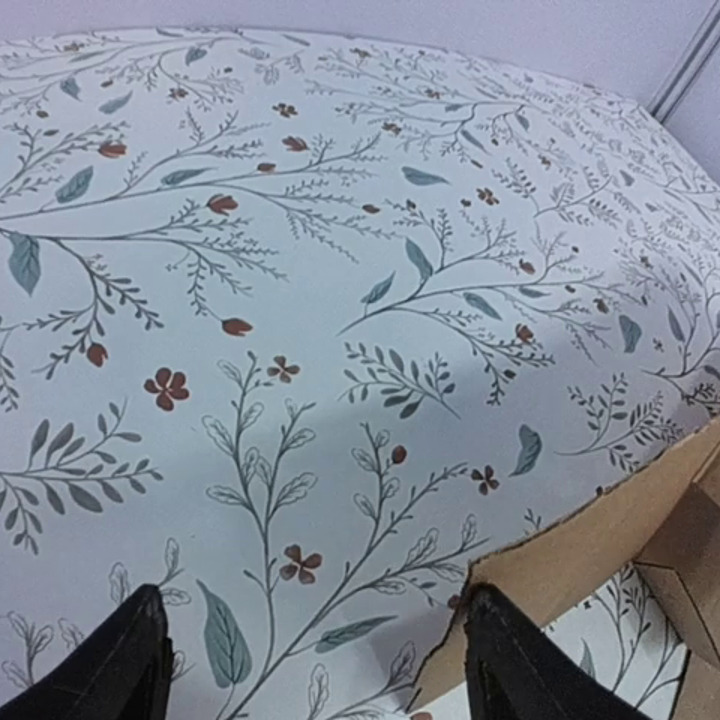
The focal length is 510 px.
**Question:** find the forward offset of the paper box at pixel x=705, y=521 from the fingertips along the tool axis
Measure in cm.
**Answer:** about 3.6cm

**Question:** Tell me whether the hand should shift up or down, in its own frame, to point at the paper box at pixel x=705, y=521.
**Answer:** down

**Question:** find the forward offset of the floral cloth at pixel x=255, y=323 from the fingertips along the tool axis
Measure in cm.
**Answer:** about 13.3cm

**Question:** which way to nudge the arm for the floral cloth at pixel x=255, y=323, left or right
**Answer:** left

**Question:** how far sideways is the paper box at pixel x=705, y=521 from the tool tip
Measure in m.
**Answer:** right by 0.133m

